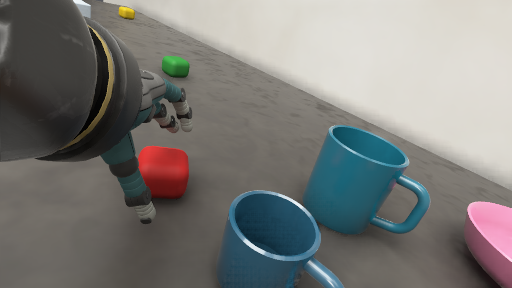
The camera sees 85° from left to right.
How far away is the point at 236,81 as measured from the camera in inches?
29.18

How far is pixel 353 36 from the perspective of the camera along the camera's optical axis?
75.4cm

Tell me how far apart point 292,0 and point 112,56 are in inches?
33.77

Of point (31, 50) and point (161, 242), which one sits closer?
point (31, 50)

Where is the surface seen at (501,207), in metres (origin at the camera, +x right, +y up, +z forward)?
(0.323, -0.083, 0.365)

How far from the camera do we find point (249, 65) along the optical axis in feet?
3.187

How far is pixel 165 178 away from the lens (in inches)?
10.22

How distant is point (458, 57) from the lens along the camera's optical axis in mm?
616

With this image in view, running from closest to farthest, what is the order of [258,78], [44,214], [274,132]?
[44,214] → [274,132] → [258,78]

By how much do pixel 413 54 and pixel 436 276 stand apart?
0.555 metres

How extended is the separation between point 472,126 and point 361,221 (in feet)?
1.668

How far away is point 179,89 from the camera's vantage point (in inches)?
10.02

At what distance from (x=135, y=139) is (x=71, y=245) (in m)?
0.173

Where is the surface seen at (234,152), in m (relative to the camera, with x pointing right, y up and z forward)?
(-0.031, -0.012, 0.401)

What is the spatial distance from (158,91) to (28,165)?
184mm

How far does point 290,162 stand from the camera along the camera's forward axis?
422mm

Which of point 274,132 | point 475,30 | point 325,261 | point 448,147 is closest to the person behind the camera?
point 325,261

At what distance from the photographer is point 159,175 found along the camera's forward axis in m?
0.257

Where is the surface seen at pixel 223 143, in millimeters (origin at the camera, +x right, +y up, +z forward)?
(-49, 1, 416)

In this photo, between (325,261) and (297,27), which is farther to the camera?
(297,27)

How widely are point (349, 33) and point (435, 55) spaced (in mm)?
220

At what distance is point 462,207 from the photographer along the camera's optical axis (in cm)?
44.7

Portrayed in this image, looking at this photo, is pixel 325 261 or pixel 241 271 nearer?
pixel 241 271
